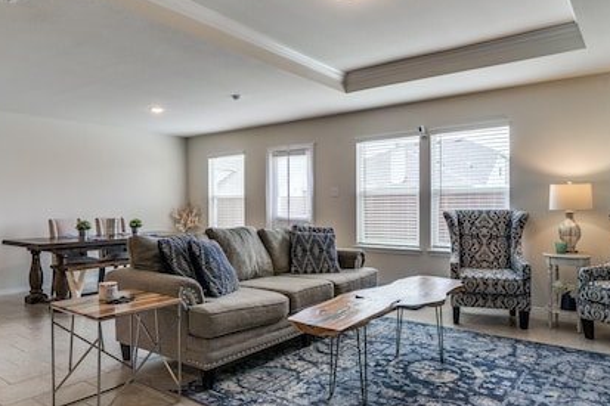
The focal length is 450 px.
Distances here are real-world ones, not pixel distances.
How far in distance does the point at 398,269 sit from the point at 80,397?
3.93 m

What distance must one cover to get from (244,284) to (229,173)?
13.4 ft

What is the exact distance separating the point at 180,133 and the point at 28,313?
12.7 feet

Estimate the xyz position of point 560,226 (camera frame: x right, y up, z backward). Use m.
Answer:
(2.43, -0.23, -4.39)

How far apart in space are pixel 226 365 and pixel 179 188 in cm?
534

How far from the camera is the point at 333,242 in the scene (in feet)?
14.8

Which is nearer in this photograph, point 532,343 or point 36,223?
point 532,343

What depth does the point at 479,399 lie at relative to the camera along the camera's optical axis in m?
2.62

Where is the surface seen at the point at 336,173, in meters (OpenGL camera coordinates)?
(0.42, 0.41, -6.22)

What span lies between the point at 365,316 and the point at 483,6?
236cm

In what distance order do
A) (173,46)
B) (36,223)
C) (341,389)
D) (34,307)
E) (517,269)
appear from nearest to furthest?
(341,389), (173,46), (517,269), (34,307), (36,223)

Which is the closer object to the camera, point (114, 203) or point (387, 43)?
point (387, 43)

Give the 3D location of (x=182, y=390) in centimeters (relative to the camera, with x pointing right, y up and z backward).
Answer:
(-76, -115, -273)

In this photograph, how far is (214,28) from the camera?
3.42 m

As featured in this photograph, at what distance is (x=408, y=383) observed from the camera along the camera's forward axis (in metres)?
2.84

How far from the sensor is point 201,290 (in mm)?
2900

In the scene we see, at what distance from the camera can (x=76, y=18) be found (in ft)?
9.75

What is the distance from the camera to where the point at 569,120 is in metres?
4.57

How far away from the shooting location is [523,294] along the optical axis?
403 centimetres

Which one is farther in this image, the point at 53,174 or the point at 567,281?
the point at 53,174

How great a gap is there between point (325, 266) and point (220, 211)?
380 cm

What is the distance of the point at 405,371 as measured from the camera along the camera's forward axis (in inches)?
120

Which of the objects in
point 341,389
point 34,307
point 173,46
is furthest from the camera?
point 34,307
